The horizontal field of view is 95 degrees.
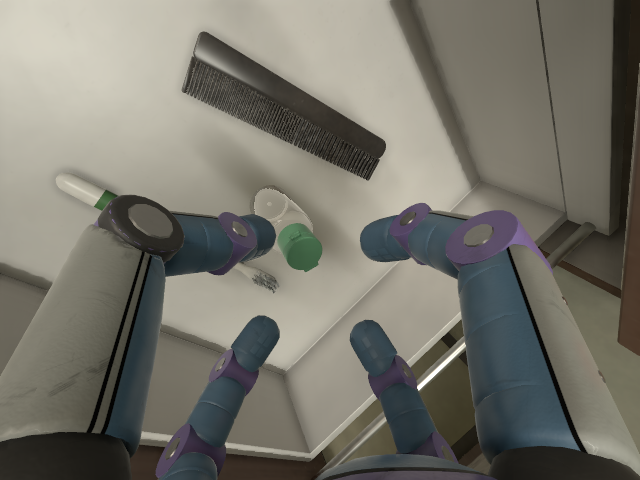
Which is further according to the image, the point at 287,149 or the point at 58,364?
the point at 287,149

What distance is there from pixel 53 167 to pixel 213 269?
0.534ft

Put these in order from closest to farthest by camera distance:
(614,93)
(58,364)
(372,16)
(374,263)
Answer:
1. (58,364)
2. (614,93)
3. (372,16)
4. (374,263)

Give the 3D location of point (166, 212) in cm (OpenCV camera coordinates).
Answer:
(-4.8, -0.9, 9.3)

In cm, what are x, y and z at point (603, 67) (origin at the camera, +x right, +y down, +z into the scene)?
(15.6, -9.5, 16.4)

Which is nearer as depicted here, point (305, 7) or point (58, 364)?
point (58, 364)

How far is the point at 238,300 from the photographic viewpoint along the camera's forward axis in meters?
0.302

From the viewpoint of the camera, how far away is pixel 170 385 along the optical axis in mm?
244

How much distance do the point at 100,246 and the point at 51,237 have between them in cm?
19.5

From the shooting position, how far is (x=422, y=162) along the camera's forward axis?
0.314 meters

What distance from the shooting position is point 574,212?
27.7cm

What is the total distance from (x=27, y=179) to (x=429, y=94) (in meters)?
0.318

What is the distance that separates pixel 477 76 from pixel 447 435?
1.387 metres

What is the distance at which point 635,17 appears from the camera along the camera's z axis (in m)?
0.387

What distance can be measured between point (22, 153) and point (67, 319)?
0.198m

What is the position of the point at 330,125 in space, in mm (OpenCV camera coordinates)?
(9, -96, 249)

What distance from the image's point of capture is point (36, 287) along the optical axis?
0.220 m

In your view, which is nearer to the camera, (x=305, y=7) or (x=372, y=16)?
(x=305, y=7)

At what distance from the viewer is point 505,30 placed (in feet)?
0.625

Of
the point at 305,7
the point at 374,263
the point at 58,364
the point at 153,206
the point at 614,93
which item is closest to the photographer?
the point at 58,364

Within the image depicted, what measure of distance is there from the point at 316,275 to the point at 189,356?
149mm

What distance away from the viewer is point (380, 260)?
14.8cm

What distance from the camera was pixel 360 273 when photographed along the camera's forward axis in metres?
0.357
